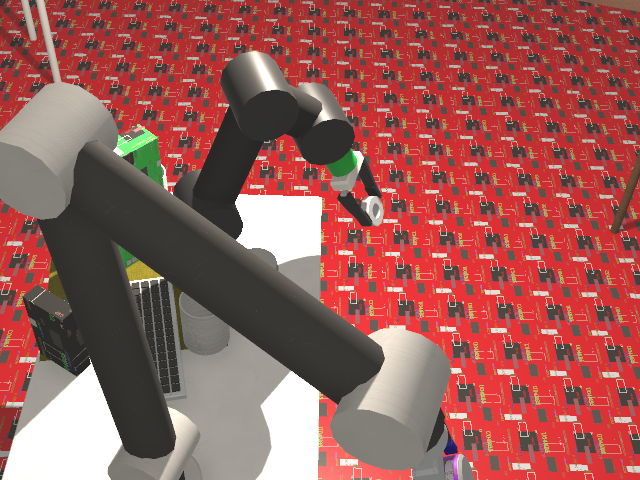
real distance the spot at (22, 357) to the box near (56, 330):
1.1 meters
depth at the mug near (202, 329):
1.7 meters
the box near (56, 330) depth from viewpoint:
1.6 meters
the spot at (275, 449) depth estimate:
1.6 meters
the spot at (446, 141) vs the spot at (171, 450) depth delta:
1.9 meters
